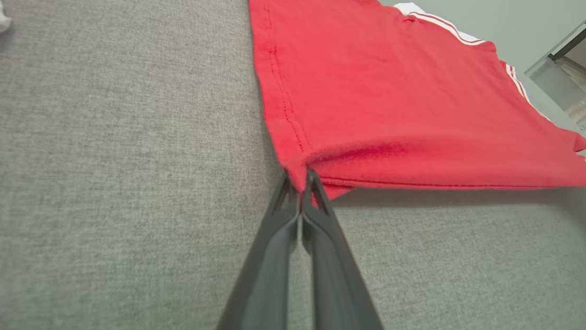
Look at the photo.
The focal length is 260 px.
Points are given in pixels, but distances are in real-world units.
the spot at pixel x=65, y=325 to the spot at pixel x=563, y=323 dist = 0.27 m
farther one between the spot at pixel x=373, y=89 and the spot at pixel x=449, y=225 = the spot at pixel x=373, y=89
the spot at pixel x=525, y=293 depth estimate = 0.16 m
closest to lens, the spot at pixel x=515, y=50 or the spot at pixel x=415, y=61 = the spot at pixel x=415, y=61
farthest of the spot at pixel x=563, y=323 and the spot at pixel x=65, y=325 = the spot at pixel x=563, y=323
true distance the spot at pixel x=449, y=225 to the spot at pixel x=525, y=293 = 0.07 m
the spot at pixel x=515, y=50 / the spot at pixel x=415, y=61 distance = 0.97 m
